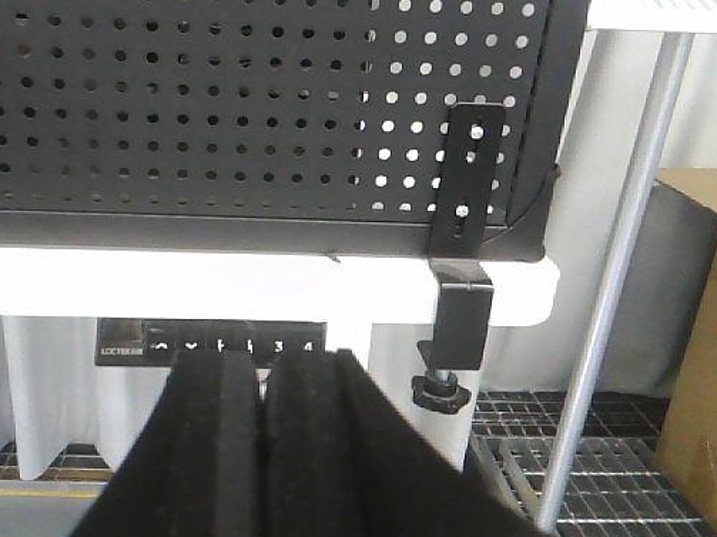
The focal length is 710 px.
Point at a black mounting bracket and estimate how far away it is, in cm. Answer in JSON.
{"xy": [455, 346], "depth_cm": 40.4}
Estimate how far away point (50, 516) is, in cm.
129.4
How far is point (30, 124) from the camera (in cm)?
38.1
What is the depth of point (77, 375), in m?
1.329
